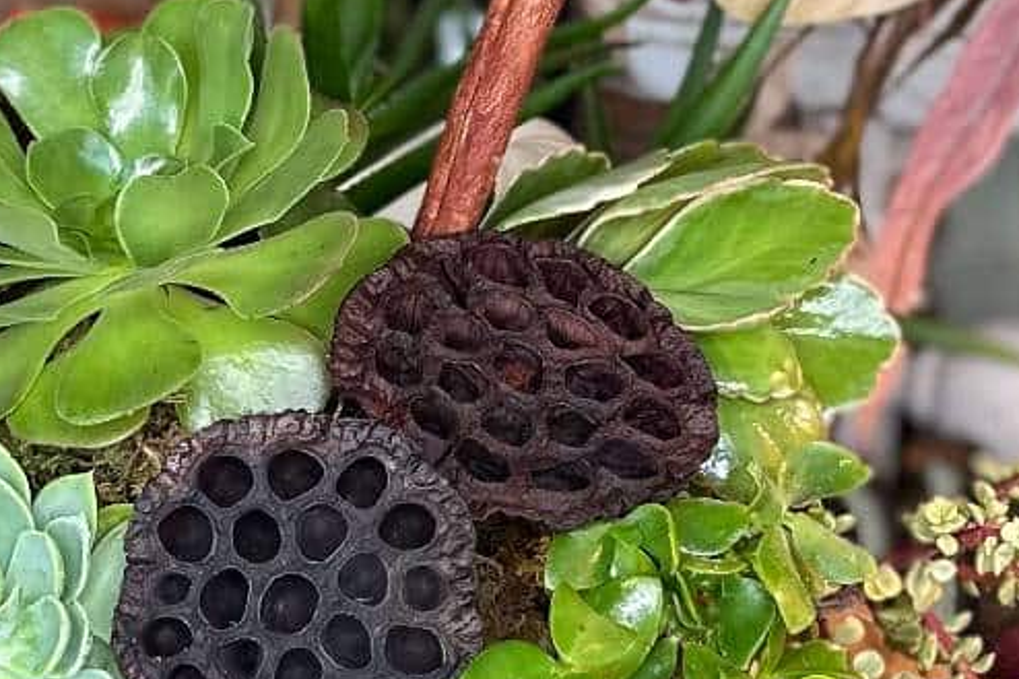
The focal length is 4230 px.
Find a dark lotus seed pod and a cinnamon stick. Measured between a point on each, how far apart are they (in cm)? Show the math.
Dark lotus seed pod: pixel (527, 374), depth ≈ 84.2 cm
Cinnamon stick: pixel (506, 58), depth ≈ 89.9 cm
Difference in the image plane ≈ 6.5 cm
Depth difference = 89.9 - 84.2 = 5.7 cm
Distance = √(difference in the image plane² + depth difference²) = √(6.5² + 5.7²) = 8.6 cm
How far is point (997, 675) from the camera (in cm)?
99.5
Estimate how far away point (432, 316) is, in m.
0.850
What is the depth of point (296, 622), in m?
0.840
